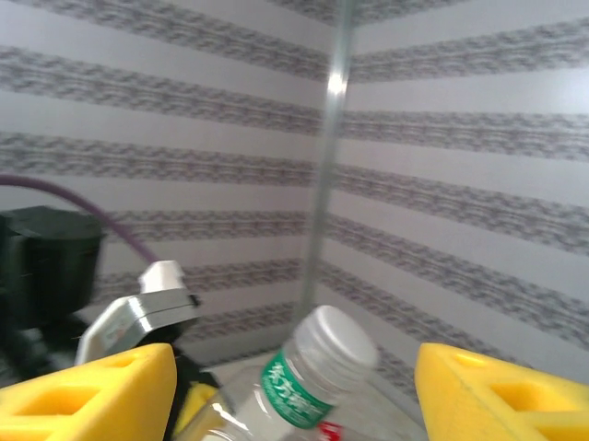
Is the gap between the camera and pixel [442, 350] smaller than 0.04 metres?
no
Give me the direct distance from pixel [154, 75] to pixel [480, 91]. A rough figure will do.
61 centimetres
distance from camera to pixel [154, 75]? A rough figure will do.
70 centimetres
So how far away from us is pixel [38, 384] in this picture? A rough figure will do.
7 centimetres
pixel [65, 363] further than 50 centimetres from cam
no
